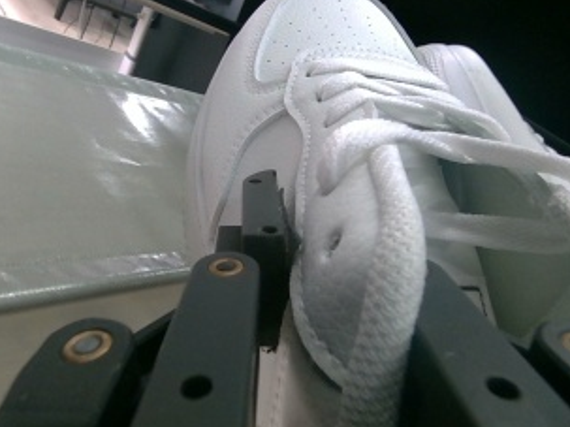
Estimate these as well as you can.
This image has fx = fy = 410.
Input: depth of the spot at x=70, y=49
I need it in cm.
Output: I'd say 169.5 cm.
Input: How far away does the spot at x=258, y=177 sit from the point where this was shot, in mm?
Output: 109 mm from the camera.
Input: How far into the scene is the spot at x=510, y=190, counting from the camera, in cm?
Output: 10.6 cm.
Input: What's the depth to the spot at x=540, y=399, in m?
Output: Around 0.051 m.
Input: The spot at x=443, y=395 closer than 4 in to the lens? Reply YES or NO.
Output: YES.
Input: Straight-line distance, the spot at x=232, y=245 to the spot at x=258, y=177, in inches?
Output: That's roughly 1.0 in.
